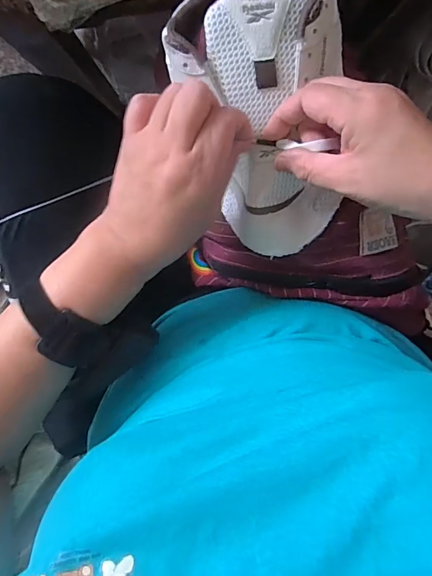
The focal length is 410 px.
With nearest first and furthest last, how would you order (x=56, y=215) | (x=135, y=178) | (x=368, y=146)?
(x=368, y=146) < (x=135, y=178) < (x=56, y=215)

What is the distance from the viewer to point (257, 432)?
218 millimetres

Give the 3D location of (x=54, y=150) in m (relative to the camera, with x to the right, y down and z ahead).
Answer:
(-0.151, -0.129, 0.366)

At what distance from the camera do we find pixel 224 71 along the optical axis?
0.927 ft

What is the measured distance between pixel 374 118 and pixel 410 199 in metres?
0.05

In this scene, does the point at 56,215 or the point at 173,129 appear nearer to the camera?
the point at 173,129

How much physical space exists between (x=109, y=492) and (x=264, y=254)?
19.8 centimetres

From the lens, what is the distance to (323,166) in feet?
0.87

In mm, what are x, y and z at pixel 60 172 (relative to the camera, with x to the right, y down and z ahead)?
(-149, -111, 378)

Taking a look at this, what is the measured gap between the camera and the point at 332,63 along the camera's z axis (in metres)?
0.30

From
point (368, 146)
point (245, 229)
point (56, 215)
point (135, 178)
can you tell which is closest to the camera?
point (368, 146)

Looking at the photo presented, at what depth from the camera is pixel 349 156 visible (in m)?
0.25

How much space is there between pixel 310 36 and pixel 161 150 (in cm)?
13.5

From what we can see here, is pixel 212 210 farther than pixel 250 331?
No

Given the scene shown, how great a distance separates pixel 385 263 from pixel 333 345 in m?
0.10

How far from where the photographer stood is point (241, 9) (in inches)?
10.35

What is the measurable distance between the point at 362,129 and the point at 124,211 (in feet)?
0.53

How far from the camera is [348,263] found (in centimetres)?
35.1

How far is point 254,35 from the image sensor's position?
0.879 ft

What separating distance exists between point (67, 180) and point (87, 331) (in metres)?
0.17

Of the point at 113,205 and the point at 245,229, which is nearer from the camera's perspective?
the point at 113,205

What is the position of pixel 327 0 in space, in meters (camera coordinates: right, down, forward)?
(0.078, -0.201, 0.265)

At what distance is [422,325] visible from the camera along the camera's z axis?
0.39 metres
